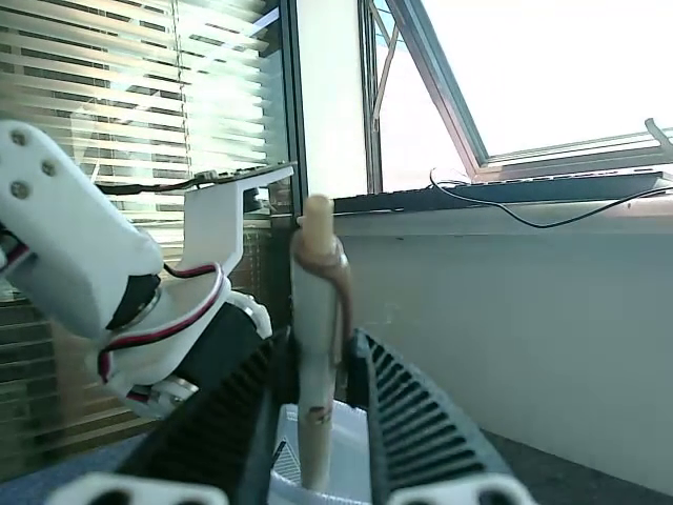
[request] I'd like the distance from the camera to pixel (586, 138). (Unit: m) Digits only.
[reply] 0.859
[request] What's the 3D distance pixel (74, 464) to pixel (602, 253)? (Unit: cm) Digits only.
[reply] 63.7
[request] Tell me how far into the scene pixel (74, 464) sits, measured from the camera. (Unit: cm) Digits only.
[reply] 57.1
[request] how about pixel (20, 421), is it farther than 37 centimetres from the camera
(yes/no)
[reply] Yes.
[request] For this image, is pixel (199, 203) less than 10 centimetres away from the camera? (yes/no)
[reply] No.
